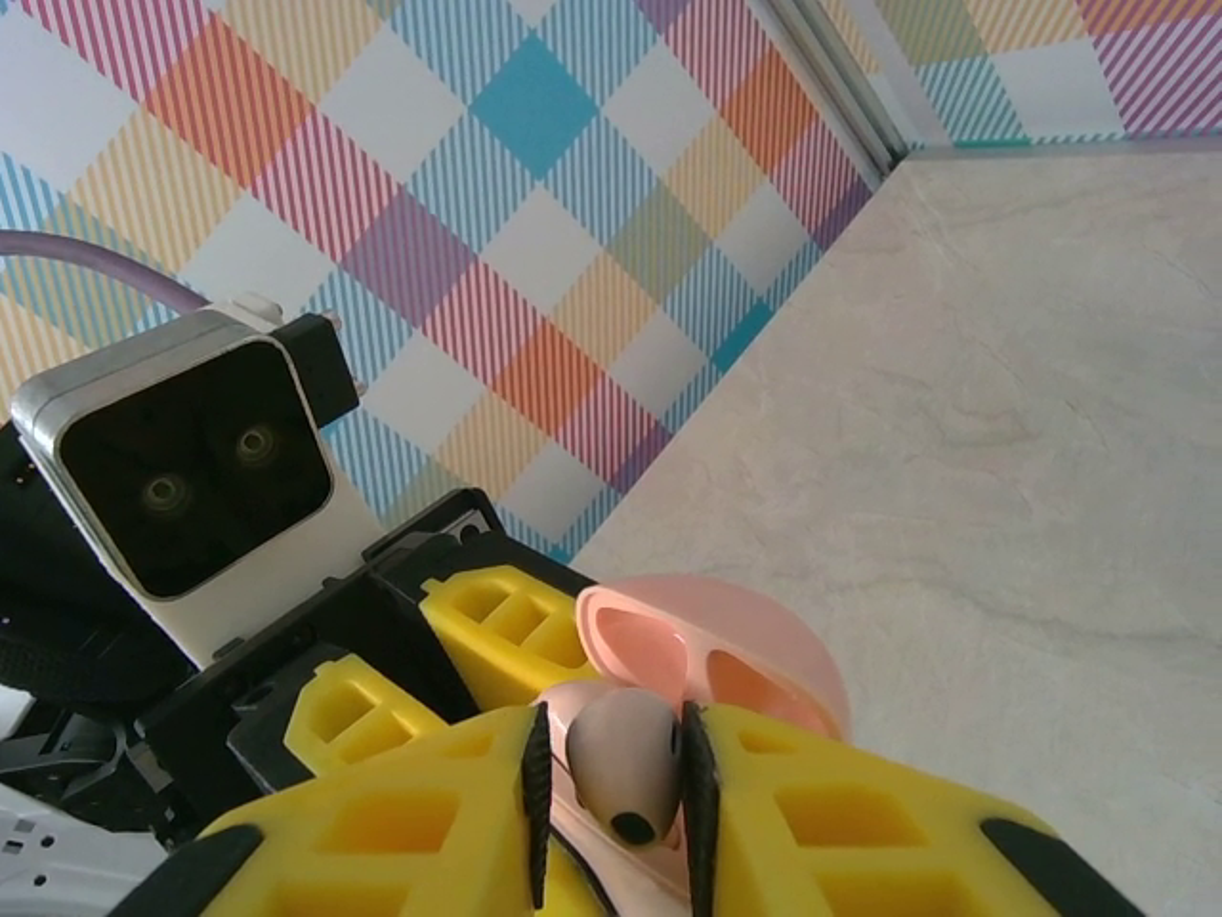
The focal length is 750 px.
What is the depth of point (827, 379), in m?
0.644
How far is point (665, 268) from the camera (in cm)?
76.2
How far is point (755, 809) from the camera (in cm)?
6.4
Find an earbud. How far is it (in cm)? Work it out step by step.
Pixel: (621, 746)
Edges: (620, 688), (626, 845)
Size in pixels = sqrt((626 - 620)^2 + (845 - 688)^2) = 157 px
Physical size ≈ 1.7 cm
Distance from the camera = focal length * physical size / size in pixels = 750 * 1.7 / 157 = 8.1 cm
